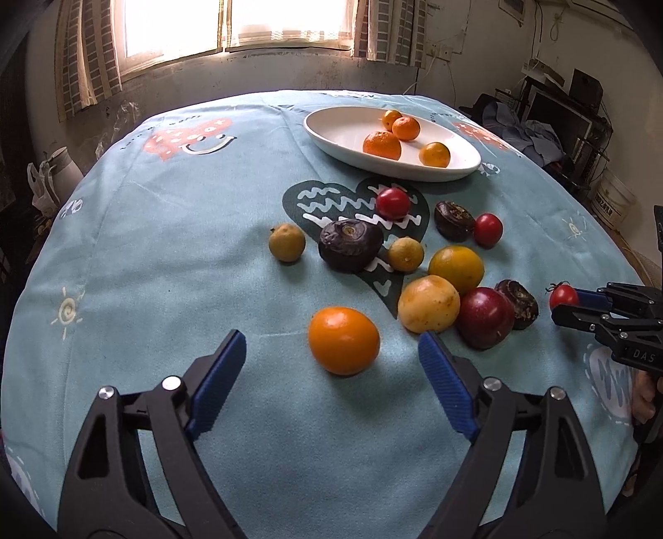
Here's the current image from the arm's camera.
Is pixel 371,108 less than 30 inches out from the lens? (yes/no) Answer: Yes
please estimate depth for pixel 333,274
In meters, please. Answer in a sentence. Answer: From the viewpoint of this photo, pixel 333,274 is 0.181 meters away.
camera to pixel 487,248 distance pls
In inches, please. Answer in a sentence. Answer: From the lens, pixel 487,248 is about 8.5 inches away.
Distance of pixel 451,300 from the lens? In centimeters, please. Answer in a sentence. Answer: From the lens, pixel 451,300 is about 13.5 centimeters away.
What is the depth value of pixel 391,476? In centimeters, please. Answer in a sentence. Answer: From where the picture was taken, pixel 391,476 is about 9.3 centimeters away.
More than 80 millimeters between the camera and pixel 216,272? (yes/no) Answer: Yes
